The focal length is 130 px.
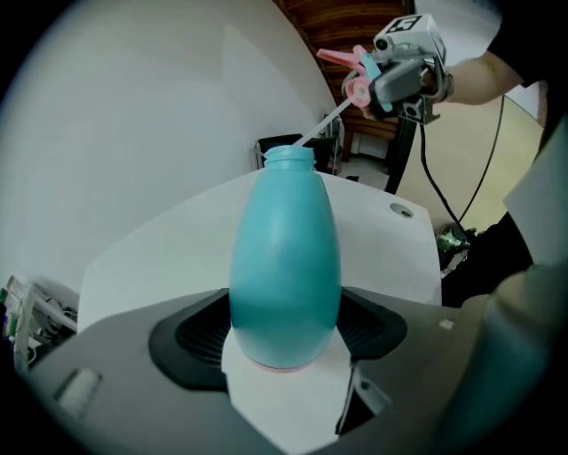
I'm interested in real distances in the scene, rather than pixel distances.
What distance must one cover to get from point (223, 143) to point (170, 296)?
3.732 ft

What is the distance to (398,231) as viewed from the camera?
0.747 feet

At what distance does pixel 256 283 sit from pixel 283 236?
0.084 ft

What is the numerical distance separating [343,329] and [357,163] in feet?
13.497

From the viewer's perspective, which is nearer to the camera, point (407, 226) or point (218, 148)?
point (407, 226)

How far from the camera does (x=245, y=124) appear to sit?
38.84 inches

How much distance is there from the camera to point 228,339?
112 millimetres

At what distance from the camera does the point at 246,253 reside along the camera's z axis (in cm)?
6.2

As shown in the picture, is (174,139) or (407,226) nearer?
(407,226)

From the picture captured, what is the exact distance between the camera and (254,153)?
3.847 feet

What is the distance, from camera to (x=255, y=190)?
2.64 inches

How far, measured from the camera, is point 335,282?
62 millimetres

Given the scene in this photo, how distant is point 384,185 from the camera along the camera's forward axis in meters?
2.183

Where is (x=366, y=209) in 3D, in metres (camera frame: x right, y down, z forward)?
(0.195, -0.038, 0.287)

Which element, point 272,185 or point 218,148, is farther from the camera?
point 218,148

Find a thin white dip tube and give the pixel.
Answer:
(321,123)

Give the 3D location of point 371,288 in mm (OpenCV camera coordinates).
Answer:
(117, 84, 150)

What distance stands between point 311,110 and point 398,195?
1.617 m
